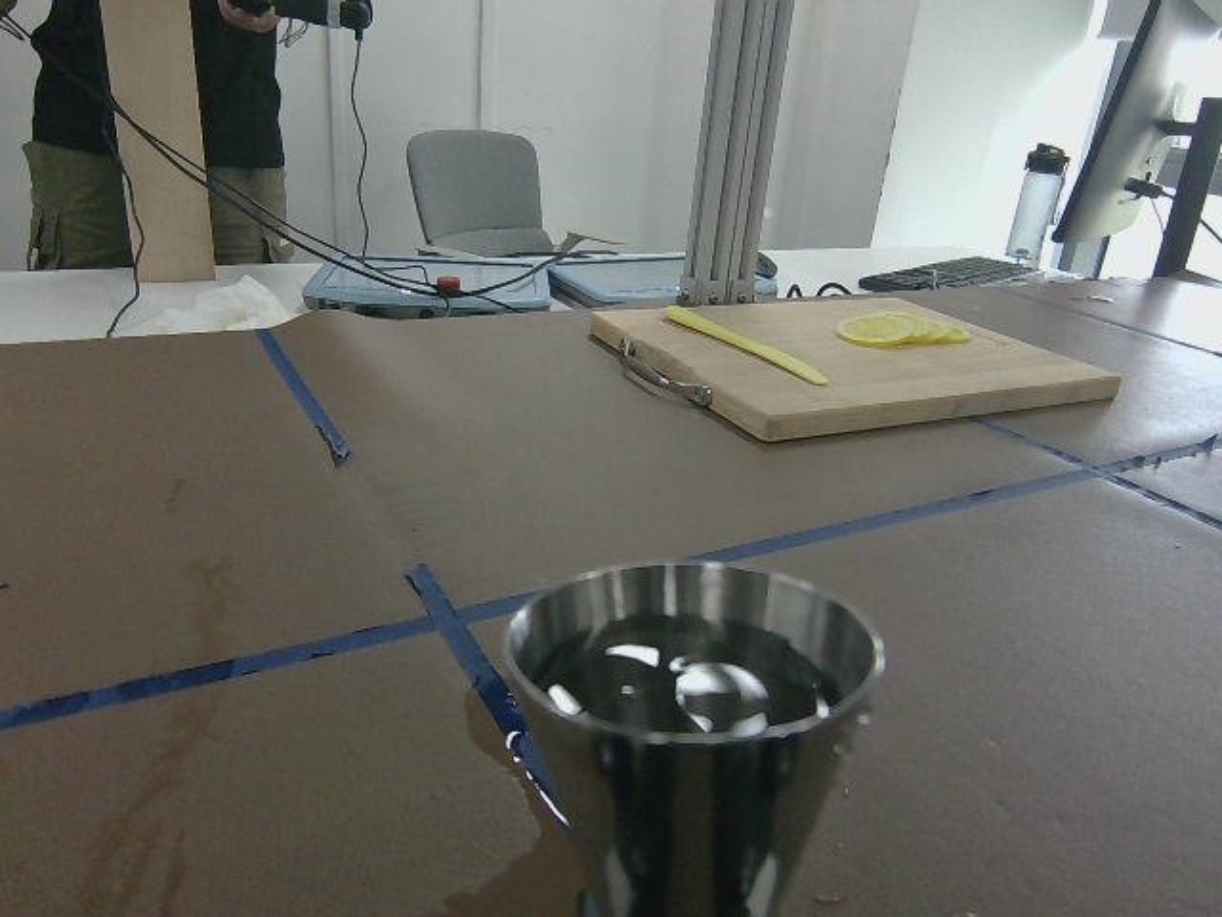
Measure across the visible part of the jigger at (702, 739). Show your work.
Actual span ≈ 6.3 cm
Opposite edges: (533, 739), (846, 739)
Apparent span = 846 − 533 = 313 px
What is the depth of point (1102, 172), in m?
1.15
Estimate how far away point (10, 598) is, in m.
0.33
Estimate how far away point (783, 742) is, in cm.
16.3
